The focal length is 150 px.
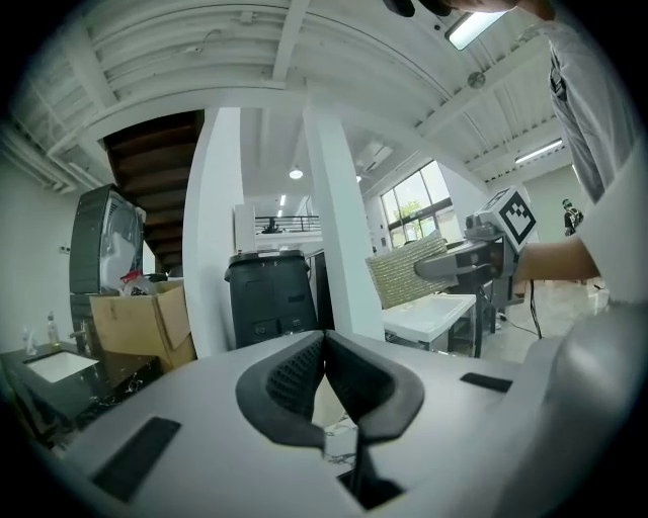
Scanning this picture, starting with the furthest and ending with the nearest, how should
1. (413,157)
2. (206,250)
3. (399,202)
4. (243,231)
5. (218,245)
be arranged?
(399,202), (413,157), (243,231), (218,245), (206,250)

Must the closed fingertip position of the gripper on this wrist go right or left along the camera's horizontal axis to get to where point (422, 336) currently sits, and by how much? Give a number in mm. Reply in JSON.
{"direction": "right", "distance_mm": 476}

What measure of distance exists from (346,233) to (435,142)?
2.533 m

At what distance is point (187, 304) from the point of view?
68.0 cm

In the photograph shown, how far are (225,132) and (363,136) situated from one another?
3.922 meters

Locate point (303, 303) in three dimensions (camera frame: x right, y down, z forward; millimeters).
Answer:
(-150, 327, 1031)

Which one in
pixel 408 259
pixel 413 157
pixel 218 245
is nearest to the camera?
pixel 408 259

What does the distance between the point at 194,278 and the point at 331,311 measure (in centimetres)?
104.5

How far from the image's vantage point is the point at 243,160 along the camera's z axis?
3.474 m

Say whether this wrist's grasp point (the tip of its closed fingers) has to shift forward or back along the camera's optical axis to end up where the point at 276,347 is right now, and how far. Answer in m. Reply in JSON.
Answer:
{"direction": "back", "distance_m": 0.031}

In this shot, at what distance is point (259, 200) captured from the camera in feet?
16.785

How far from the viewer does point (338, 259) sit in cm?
85.2

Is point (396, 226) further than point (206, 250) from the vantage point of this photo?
Yes

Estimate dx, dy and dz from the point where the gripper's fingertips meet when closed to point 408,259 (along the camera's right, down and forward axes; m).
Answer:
(0.119, -0.048, 0.105)

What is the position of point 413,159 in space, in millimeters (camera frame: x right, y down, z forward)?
(3121, -3416, 4418)

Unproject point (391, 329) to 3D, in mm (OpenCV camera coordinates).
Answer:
(406, 449, 840)

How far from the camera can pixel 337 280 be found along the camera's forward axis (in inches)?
35.27

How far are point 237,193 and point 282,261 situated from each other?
2.236 m

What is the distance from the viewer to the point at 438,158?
1.966m

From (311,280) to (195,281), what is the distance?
987mm

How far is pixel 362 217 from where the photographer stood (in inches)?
35.62

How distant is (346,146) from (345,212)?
56.2 cm

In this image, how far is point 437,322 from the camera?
2.238ft

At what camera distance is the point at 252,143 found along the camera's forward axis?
305.8 centimetres

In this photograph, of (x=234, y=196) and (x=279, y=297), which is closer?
(x=279, y=297)

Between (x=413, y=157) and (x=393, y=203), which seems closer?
(x=413, y=157)

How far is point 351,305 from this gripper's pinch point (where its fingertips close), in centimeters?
72.4
